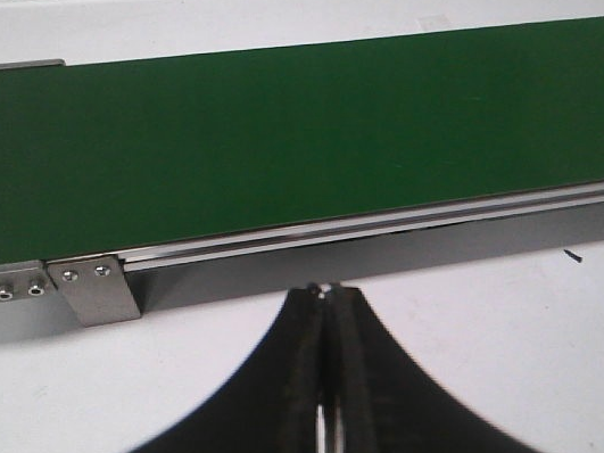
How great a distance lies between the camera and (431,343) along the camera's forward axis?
1.102 ft

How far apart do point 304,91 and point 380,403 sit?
0.999 feet

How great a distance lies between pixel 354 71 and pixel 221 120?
0.321 feet

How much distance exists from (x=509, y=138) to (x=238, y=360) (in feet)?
0.689

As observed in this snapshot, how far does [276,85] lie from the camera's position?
1.184 ft

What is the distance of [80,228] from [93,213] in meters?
0.011

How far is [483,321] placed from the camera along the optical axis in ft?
1.129

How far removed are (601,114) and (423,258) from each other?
0.147 metres

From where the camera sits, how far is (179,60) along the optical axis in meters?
0.373

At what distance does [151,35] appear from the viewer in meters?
0.492

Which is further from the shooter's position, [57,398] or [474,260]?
[474,260]

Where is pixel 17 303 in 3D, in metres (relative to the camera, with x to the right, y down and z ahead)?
(-0.170, 0.046, 0.347)

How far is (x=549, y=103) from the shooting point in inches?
14.04

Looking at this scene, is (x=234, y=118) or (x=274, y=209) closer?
(x=274, y=209)

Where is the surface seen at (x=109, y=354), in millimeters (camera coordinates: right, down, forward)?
(-110, 73, 330)

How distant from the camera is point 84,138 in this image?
33.2 cm

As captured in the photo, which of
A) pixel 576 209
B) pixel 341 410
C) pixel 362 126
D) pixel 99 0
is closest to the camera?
pixel 341 410

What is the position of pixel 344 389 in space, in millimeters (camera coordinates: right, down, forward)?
(6, 24, 83)

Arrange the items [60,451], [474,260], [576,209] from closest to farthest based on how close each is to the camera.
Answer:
[60,451] → [474,260] → [576,209]

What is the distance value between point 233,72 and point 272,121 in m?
0.052

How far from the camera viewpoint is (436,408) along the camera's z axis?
7.5cm

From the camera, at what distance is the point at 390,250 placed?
37.3cm
